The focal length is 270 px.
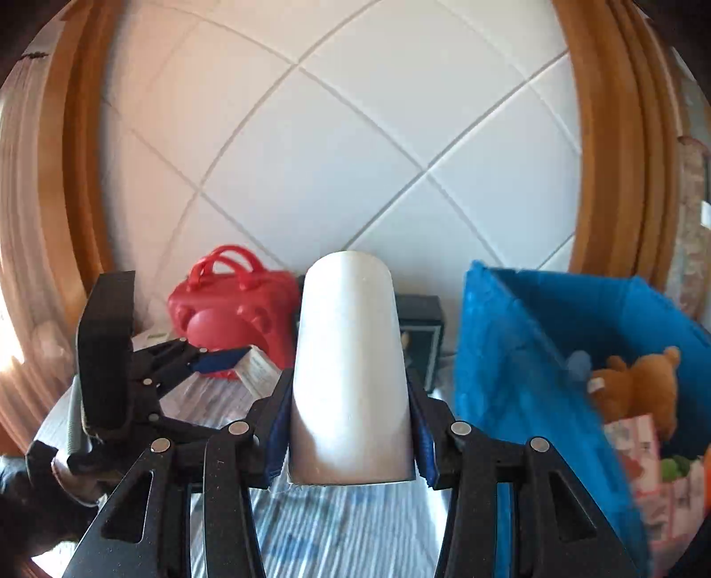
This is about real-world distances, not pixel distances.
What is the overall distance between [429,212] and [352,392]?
605 millimetres

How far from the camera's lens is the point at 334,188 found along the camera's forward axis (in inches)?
23.82

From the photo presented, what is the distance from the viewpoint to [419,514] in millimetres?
300

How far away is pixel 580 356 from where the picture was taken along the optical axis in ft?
1.014

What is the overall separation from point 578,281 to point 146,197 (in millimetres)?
1090

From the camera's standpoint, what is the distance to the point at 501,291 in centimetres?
25.8

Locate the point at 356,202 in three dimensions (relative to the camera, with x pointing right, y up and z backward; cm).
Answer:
(1.6, 23.3, -61.6)

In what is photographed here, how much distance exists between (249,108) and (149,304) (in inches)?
29.09

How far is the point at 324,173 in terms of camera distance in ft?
1.937

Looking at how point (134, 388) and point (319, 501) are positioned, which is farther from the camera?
point (319, 501)

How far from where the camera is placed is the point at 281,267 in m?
0.707

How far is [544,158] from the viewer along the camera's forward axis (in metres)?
0.500

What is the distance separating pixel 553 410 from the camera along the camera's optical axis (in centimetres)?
13.1

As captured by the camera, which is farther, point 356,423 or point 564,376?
point 564,376

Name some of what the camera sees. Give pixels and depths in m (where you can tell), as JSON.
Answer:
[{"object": "plain white cylinder", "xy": [351, 365], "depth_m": 0.095}, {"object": "brown teddy bear", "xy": [640, 387]}, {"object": "blue fabric bin", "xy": [533, 356], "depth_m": 0.175}]

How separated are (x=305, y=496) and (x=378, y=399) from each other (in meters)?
0.370

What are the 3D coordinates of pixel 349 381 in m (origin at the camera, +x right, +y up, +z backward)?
(0.000, -0.027, -0.091)

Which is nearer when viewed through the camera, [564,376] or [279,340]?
[564,376]
